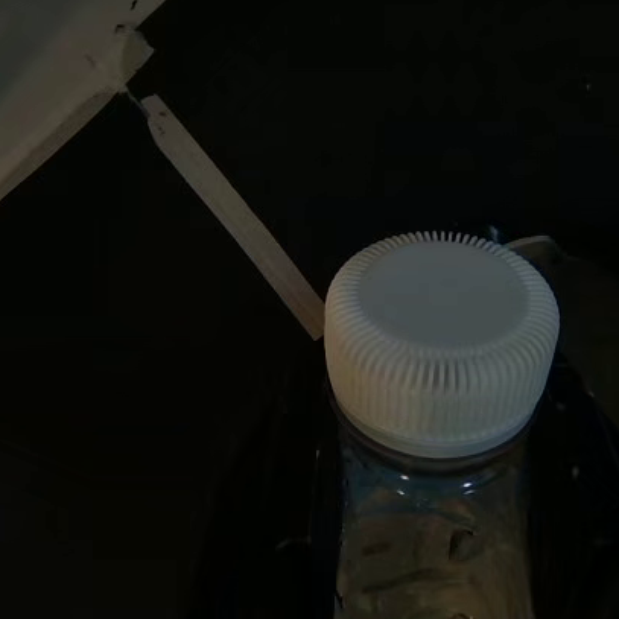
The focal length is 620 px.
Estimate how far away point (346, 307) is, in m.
0.07
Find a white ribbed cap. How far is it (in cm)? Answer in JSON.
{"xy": [443, 321], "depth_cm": 7.2}
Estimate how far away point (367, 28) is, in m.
0.55
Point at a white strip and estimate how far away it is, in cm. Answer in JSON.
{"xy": [174, 139], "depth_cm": 56.6}
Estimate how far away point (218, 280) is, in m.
0.59
